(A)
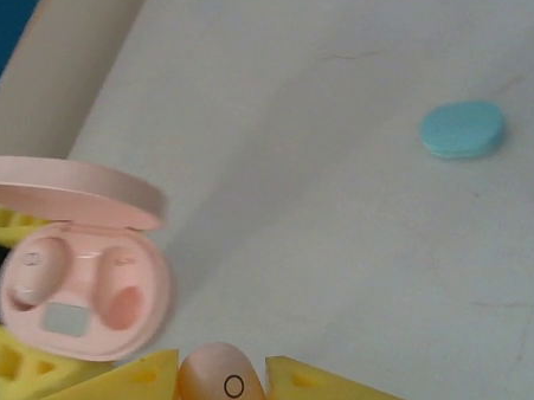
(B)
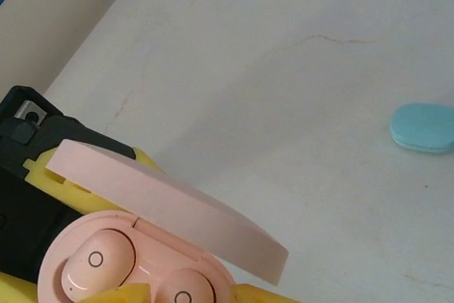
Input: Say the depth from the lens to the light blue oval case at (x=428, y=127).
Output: 334 millimetres
